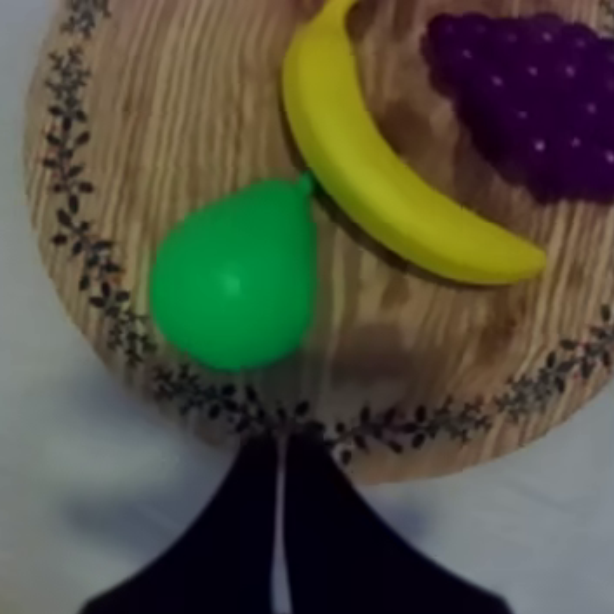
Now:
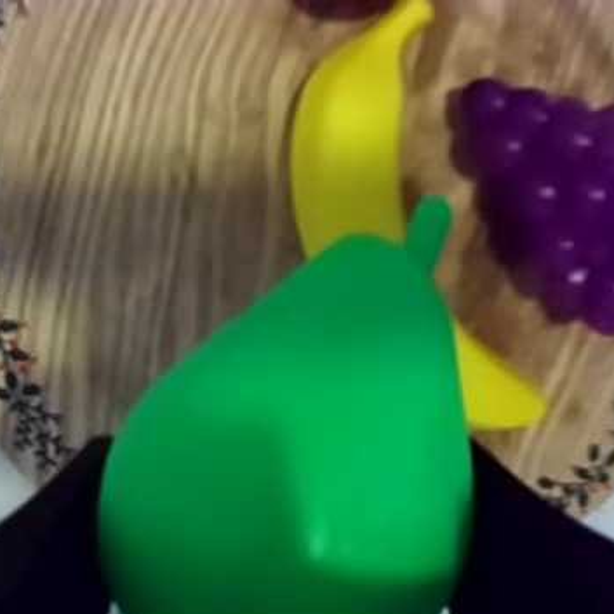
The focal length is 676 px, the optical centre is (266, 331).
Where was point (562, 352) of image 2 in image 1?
[556, 226]
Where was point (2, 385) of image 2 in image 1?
[98, 294]
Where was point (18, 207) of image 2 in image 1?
[110, 153]
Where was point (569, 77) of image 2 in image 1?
[514, 12]
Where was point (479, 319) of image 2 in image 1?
[478, 203]
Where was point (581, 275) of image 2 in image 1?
[542, 144]
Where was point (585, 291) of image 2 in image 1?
[549, 156]
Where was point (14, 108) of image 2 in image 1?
[104, 83]
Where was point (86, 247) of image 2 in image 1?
[163, 179]
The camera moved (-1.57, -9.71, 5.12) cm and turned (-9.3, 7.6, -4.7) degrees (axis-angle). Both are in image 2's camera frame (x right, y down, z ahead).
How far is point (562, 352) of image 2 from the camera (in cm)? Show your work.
Same point in image 1: (556, 226)
Lens distortion: too large to triangulate
Depth by eye ≈ 25.3 cm
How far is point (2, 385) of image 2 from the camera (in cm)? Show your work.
Same point in image 1: (98, 294)
Lens distortion: too large to triangulate
Depth by eye ≈ 24.6 cm
